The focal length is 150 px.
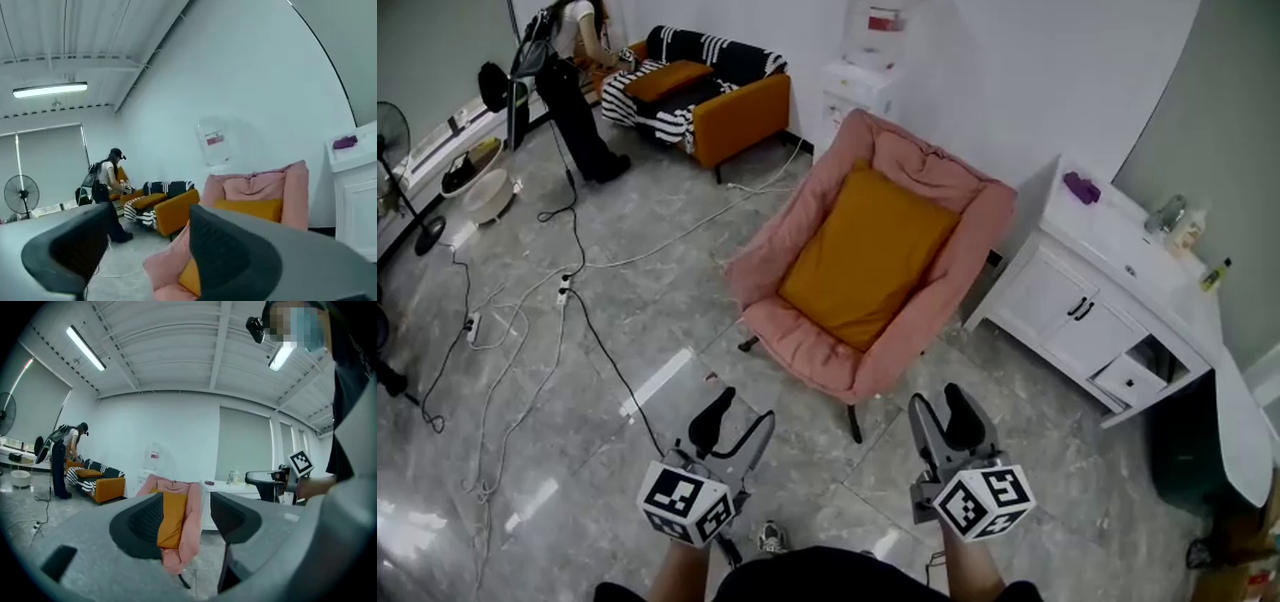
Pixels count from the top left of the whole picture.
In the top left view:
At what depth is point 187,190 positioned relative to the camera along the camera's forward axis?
223.9 cm

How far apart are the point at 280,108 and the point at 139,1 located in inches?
76.11

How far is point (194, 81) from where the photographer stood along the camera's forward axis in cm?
182.9

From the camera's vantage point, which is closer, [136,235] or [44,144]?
[136,235]

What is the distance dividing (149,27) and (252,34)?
147.1cm

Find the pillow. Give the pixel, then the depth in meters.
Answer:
[256, 209], 0.750 meters

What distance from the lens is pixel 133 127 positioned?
339.0 cm

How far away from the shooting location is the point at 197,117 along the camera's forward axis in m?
1.947

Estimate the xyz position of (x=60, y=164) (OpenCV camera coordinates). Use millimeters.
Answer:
(-3029, 429, 2838)

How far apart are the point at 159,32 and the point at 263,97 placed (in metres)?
1.685

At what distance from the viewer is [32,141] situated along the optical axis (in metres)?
2.413

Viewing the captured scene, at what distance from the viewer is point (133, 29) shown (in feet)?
5.464

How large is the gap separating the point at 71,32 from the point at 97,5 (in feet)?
1.725

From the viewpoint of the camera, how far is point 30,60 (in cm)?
117.8

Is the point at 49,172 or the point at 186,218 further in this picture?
the point at 49,172

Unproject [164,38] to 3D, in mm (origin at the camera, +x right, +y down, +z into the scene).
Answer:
(-292, -1735, 1994)

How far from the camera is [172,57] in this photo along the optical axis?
6.529ft

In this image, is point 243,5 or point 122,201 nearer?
point 243,5
